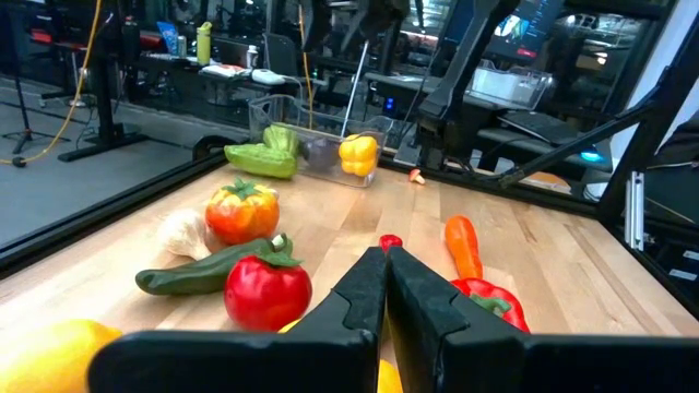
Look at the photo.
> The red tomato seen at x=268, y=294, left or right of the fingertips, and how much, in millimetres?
left: 77 mm
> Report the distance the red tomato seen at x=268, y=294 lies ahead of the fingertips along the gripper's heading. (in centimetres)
roughly 14.0 cm
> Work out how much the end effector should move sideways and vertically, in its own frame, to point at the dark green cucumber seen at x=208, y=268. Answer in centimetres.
left: 14.5 cm; down: 11.5 cm
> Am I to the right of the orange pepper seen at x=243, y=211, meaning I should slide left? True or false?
true
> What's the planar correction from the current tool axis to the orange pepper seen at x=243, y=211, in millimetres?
left: 132 mm; down: 88 mm
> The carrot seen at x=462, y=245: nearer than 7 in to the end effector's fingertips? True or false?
false
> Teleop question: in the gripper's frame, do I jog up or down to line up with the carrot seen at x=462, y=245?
down
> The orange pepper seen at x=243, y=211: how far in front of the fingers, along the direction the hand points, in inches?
roughly 10.4 in
